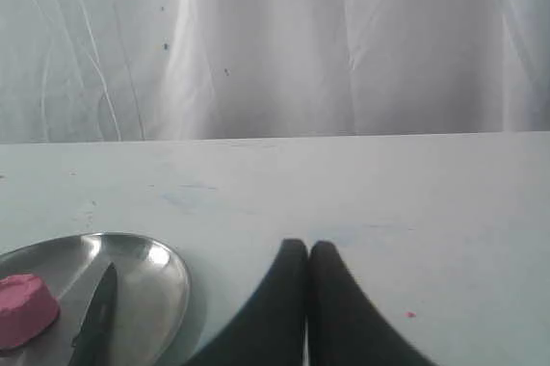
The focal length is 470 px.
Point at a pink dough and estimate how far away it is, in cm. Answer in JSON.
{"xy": [29, 308], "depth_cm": 39.1}
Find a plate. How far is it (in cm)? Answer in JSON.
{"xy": [71, 264], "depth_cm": 46.8}
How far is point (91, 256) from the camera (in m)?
0.475
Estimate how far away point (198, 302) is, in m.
0.406
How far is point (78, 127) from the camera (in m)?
0.846
